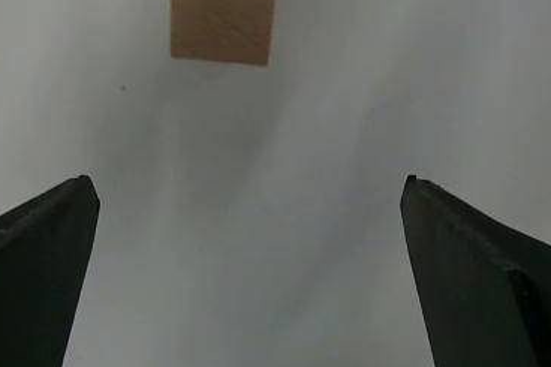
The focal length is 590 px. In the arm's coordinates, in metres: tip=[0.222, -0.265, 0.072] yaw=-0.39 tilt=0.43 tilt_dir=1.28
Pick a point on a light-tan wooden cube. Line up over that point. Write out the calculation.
Light-tan wooden cube: at (223, 2)
Going straight down, the gripper lands at: (260, 91)
Offset right in the picture ~ -0.008 m
Offset up in the picture ~ 0.040 m
Picture right, in the arm's axes = (cos(yaw), sin(yaw)) = (cos(-0.39), sin(-0.39)) = (0.925, -0.380)
Picture up, in the arm's axes = (-sin(yaw), cos(yaw)) = (0.380, 0.925)
Move = offset right * picture right + offset up * picture up = -0.008 * (0.925, -0.380) + 0.040 * (0.380, 0.925) = (0.008, 0.040) m
New position = tip + move = (0.222, -0.265) + (0.008, 0.040) = (0.230, -0.225) m
Length of the move = sqrt(0.008**2 + 0.040**2) = 0.041 m
Lined up before the move (within 0.02 m)? 0.041 >= 0.02, so no
